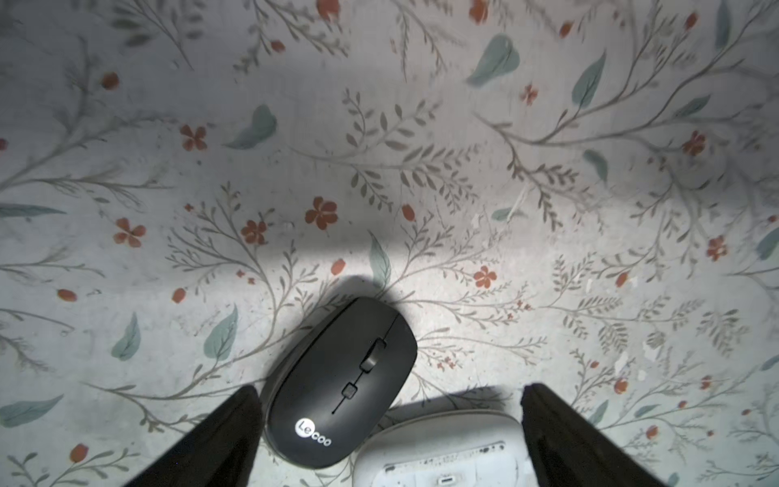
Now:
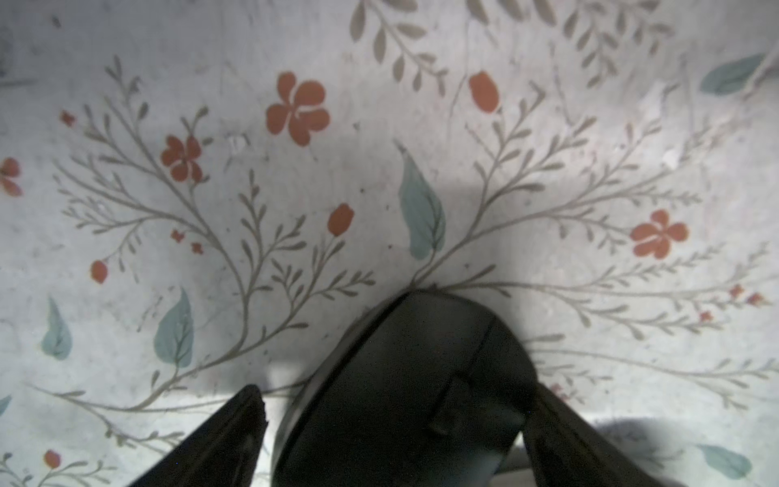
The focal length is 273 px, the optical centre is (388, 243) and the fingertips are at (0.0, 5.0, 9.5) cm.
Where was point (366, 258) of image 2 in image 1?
[350, 287]
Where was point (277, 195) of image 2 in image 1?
[305, 253]
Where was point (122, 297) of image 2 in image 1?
[190, 312]
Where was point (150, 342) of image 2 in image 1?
[202, 343]
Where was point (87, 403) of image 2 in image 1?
[133, 395]
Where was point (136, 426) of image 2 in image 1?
[170, 412]
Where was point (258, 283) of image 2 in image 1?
[285, 301]
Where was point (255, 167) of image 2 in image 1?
[295, 238]
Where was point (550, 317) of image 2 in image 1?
[442, 318]
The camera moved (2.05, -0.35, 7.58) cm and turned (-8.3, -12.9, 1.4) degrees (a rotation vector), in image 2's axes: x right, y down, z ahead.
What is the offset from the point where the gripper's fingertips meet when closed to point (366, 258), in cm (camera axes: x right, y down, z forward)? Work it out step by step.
Same point in image 1: (350, 287)
Lens distortion: small
With the camera's turn undone = (350, 287) rotated by (8.3, 12.9, -1.4) degrees = (413, 247)
Disparity in x = 413 - 366 = 47 px
Pixels from centre = 413 - 388 = 25 px
Depth = (focal length * move right - pixels from centre * move ahead) / disparity = (273 * 2.05 - 25 * 7.58) / 47 = (559.65 - 189.5) / 47 = 370.15 / 47 = 7.9 cm
Right of the camera = (x - centre x) * depth / focal length = (366 - 388) * 7.9 / 273 = -0.6 cm
Down from the camera = (y - centre y) * depth / focal length = (258 - 243) * 7.9 / 273 = 0.4 cm
From the fingertips = (right, down, depth) - fingertips = (-0.6, 0.4, 7.9) - (0.0, 5.0, 9.5) = (-0.6, -4.6, -1.6) cm
Would closing now pinch that exact spot? no
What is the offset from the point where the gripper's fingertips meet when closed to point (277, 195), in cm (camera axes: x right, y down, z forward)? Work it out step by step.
Same point in image 1: (305, 253)
Lens distortion: small
With the camera's turn undone = (305, 253) rotated by (8.3, 12.9, -1.4) degrees = (369, 215)
Disparity in x = 369 - 277 = 92 px
Pixels from centre = 369 - 388 = -19 px
Depth = (focal length * move right - pixels from centre * move ahead) / disparity = (273 * 2.05 - (-19) * 7.58) / 92 = (559.65 - (-144.02)) / 92 = 703.67 / 92 = 7.6 cm
Right of the camera = (x - centre x) * depth / focal length = (277 - 388) * 7.6 / 273 = -3.1 cm
Down from the camera = (y - centre y) * depth / focal length = (195 - 243) * 7.6 / 273 = -1.3 cm
From the fingertips = (right, down, depth) - fingertips = (-3.1, -1.3, 7.6) - (0.0, 5.0, 9.5) = (-3.1, -6.3, -1.9) cm
Would closing now pinch that exact spot? no
